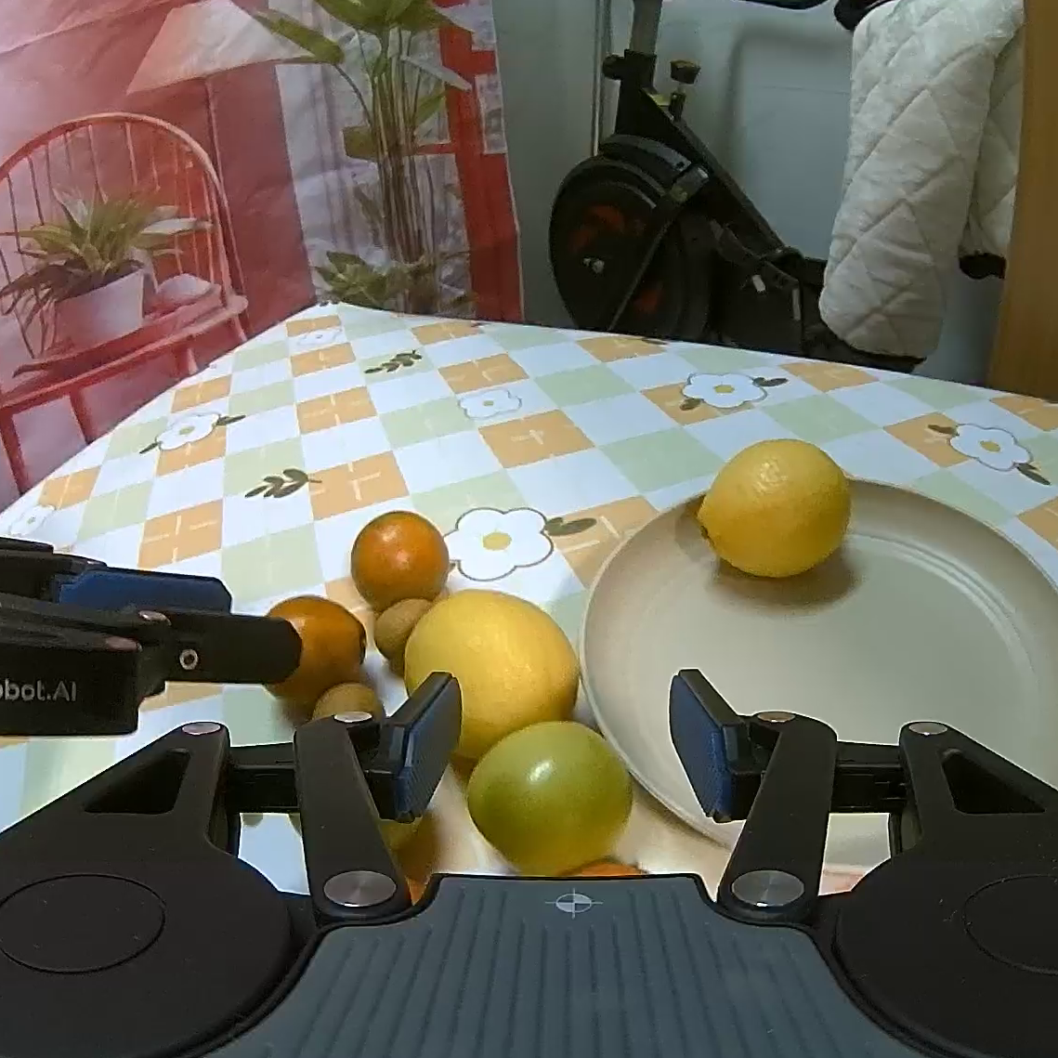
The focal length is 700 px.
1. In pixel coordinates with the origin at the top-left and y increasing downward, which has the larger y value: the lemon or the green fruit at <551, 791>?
The green fruit
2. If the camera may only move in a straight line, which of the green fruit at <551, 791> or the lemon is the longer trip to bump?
The lemon
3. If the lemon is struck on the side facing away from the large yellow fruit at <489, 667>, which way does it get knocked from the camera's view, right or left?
Left
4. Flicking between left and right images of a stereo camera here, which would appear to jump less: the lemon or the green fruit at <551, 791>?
The lemon
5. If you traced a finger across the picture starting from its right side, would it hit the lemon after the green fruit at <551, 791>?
No
